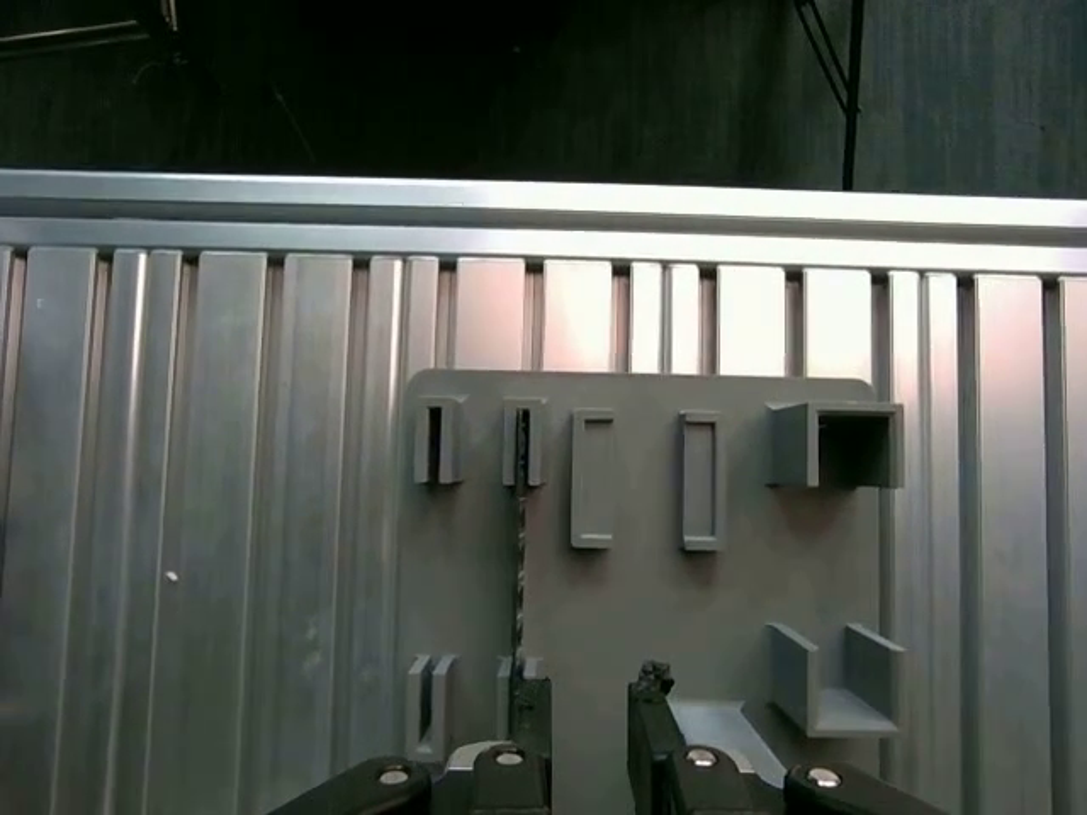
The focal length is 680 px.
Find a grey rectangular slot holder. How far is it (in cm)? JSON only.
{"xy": [700, 425], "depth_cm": 28.6}
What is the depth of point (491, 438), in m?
0.295
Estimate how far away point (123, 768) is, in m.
0.292
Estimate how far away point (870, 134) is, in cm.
117.3
